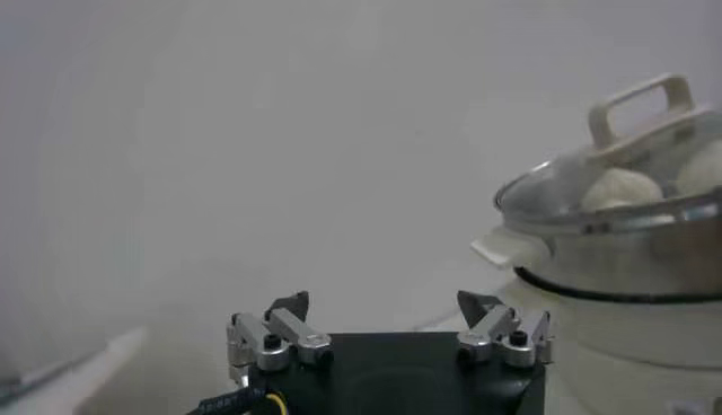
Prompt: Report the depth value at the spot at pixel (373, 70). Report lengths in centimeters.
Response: 62.1cm

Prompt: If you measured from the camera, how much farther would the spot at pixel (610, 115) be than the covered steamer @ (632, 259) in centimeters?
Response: 40.7cm

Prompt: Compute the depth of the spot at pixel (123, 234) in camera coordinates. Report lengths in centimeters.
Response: 60.0cm

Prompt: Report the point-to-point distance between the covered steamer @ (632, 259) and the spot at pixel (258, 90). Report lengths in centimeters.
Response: 55.1cm

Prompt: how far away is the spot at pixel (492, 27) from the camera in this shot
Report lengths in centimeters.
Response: 63.4cm

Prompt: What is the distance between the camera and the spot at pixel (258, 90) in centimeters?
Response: 60.4cm

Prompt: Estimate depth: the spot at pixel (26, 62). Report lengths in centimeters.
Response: 56.3cm

